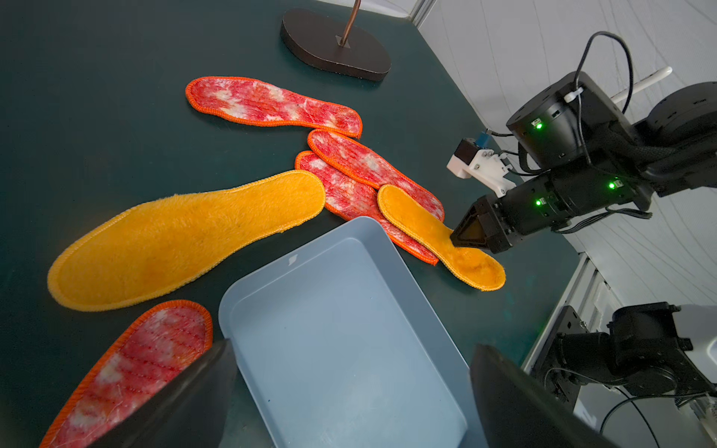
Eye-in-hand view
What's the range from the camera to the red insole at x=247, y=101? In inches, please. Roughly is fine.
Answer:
13 inches
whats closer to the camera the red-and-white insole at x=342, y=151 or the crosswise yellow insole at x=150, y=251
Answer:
The crosswise yellow insole
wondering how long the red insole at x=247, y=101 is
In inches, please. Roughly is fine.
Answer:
9 inches
